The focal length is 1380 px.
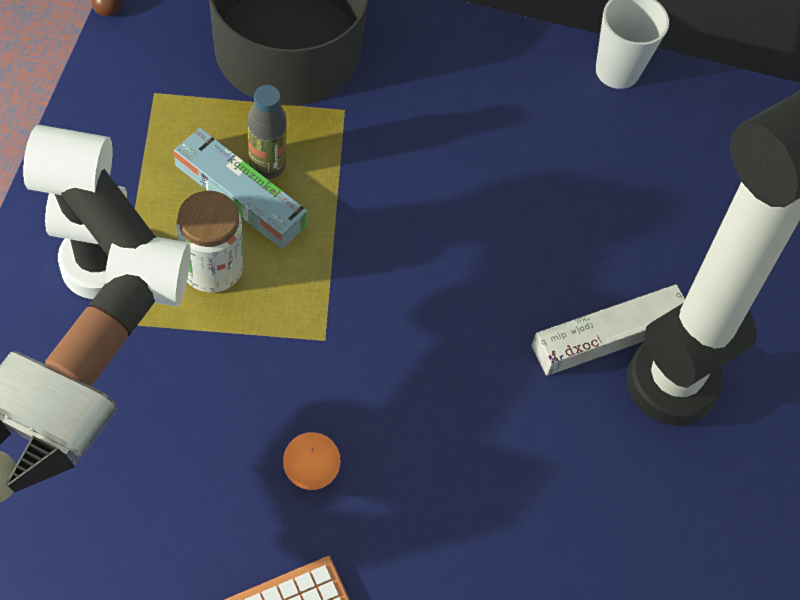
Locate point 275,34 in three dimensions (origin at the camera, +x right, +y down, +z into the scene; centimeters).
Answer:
(-16.5, -35.2, 183.1)

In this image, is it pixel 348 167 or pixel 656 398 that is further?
pixel 348 167

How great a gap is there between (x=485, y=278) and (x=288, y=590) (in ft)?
1.503

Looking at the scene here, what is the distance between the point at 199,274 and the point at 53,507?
1.018ft

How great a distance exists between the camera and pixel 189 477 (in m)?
1.533

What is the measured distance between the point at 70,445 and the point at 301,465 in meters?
0.276

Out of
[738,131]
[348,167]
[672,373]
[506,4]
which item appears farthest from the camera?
[506,4]

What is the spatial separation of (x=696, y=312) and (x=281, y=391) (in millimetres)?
480

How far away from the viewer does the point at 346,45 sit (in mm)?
1725

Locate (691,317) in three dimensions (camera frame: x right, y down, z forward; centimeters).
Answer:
(30.8, 1.8, 145.7)

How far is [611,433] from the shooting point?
5.250ft

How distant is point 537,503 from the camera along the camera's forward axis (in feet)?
5.092

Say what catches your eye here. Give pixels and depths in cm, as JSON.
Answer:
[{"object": "box", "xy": [242, 187], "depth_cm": 167.7}]

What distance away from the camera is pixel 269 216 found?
166.0 centimetres

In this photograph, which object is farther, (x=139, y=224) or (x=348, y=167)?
(x=348, y=167)

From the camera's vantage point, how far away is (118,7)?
1809 millimetres

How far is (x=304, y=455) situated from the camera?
149.6 centimetres

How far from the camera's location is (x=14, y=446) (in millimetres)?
1534
